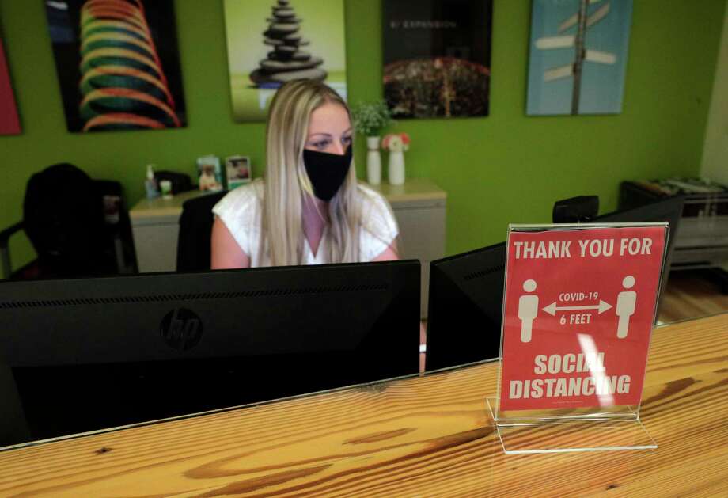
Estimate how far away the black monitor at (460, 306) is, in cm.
76.5
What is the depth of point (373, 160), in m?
3.176
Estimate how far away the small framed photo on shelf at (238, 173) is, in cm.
311.5
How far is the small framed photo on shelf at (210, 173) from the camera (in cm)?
306.6
